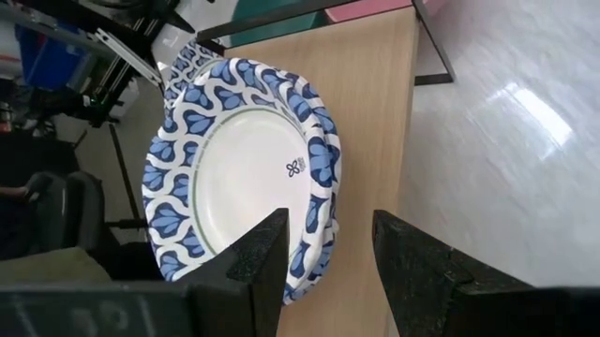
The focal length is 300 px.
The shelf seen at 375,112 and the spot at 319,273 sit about 12.1 cm from each other.
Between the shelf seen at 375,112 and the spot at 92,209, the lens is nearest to the shelf seen at 375,112.
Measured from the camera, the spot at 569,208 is 26.8 cm away.
